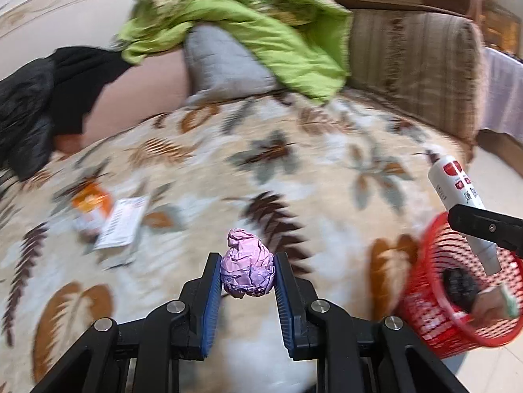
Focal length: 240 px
(1) The crumpled pink paper ball seen at (248, 270): how wide? Tell me briefly.
Solution: Approximately 2.4 cm.
(2) Which is closer: the leaf-pattern blanket seen at (289, 155), the white leaflet seen at (123, 224)? Answer in a sentence.
Solution: The closer one is the white leaflet.
(3) Which one is less deep in the scene, the crumpled pink paper ball seen at (248, 270) or the sofa seen at (408, 64)? Answer in a sentence.
Solution: The crumpled pink paper ball is closest.
(4) What is the direct line distance between the orange packet seen at (91, 203) and the green quilt seen at (250, 20)? Answer in a sentence.
Solution: That's roughly 65.7 cm.
(5) Please give distance of the white leaflet seen at (123, 224) from the leaf-pattern blanket seen at (289, 155). Tell me briefly.
Solution: 27.8 cm
